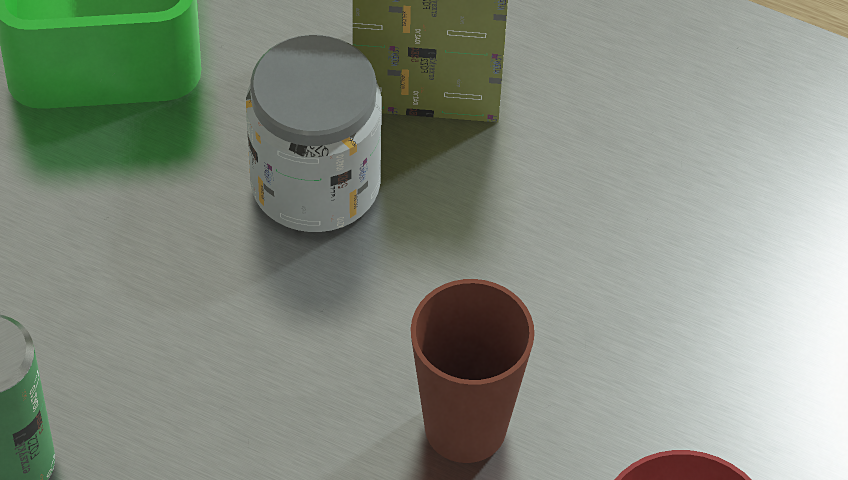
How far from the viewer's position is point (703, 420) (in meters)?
1.624

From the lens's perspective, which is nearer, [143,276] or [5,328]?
[5,328]

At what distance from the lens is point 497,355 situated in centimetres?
158.6

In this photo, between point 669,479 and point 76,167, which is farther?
point 76,167

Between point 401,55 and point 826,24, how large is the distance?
100.0 centimetres

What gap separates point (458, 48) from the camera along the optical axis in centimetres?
168.2

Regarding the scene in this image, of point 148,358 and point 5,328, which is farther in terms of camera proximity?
point 148,358

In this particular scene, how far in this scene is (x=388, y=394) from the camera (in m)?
1.630

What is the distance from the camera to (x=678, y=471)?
1.578m

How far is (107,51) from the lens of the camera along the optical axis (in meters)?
1.700

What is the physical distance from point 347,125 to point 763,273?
28.9 centimetres

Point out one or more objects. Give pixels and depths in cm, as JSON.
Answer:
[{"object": "cup", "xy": [470, 348], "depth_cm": 159.2}]

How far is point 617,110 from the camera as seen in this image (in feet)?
5.753

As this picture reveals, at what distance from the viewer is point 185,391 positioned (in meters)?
1.628

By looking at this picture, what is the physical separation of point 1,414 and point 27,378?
2.8 cm

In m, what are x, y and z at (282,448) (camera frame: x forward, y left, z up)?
(1.607, 0.086, -0.127)

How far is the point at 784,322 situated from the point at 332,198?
11.63 inches

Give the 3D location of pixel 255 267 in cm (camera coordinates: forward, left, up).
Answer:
(167.9, 10.7, -1.7)
